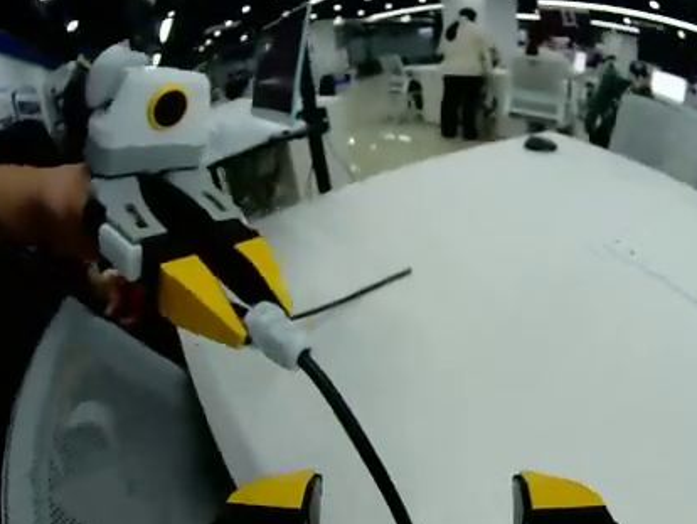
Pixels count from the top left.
The gland at column 271, row 334 sits 140 millimetres from the camera.
The distance of the gland at column 271, row 334 from pixel column 164, row 454 is about 218 millimetres.
In this image, the depth of pixel column 192, row 81 is roughly 190 millimetres.
Of pixel column 537, row 209 and pixel column 164, row 454, the one with the larger depth is pixel column 537, row 209.
